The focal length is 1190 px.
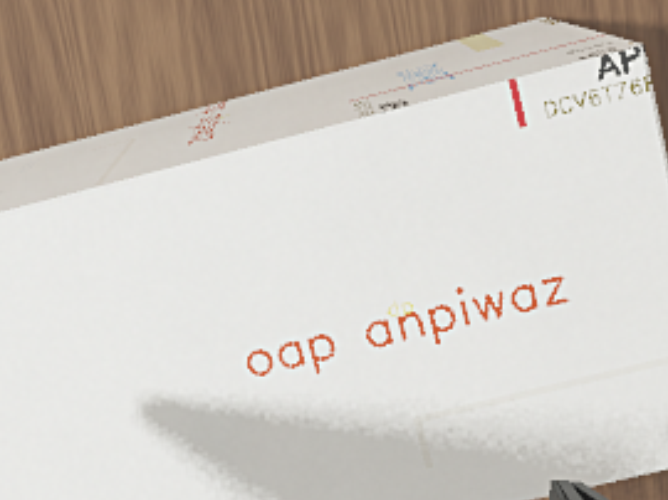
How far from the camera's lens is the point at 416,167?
0.598 feet

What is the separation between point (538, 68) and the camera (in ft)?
0.60

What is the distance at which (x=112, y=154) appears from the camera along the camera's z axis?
0.21 metres

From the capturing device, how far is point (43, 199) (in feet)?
0.60

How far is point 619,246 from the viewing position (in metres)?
0.19

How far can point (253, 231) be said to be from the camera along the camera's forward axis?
18.4cm

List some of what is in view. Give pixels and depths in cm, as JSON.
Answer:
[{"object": "box", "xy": [268, 323], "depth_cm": 18.7}]

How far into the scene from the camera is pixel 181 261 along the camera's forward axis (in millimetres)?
184
